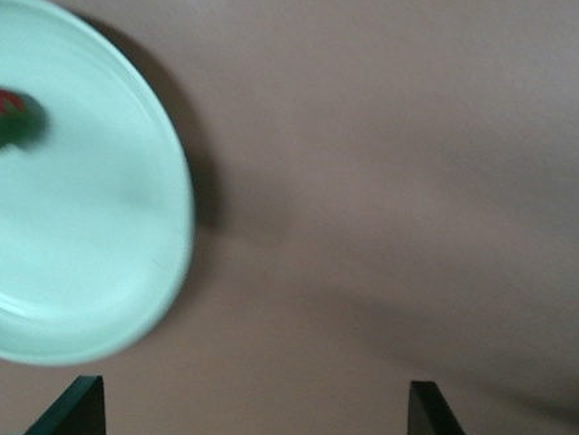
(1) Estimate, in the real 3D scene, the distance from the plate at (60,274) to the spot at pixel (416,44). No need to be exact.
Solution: My estimate is 9 inches.
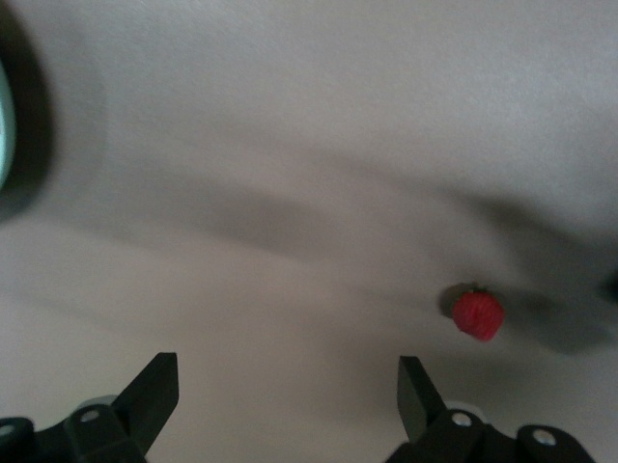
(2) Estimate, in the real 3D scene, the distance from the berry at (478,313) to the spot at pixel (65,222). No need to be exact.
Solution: My estimate is 12 inches.
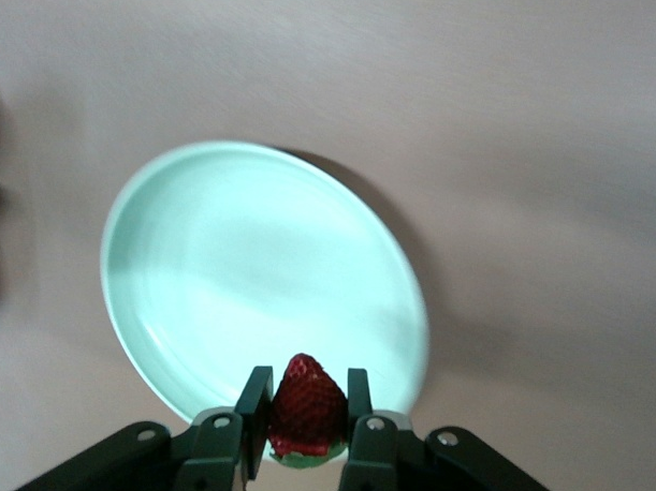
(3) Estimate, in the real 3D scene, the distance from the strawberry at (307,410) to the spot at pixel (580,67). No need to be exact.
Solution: My estimate is 7 inches.
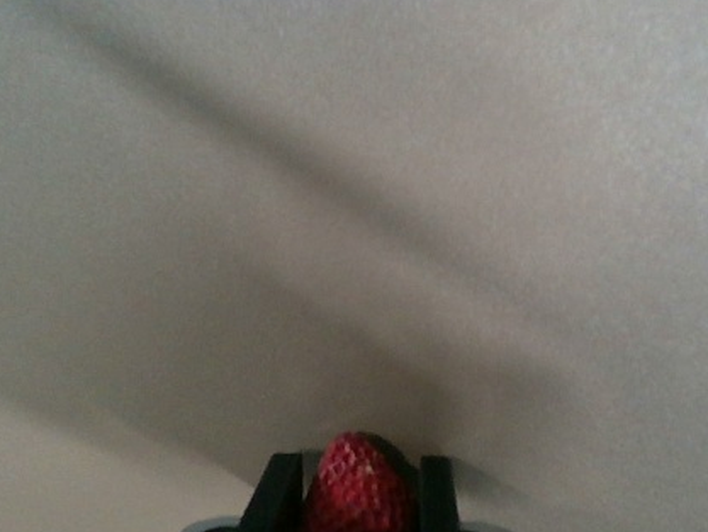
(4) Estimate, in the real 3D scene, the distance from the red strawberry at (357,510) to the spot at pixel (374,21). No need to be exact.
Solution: My estimate is 4 inches.
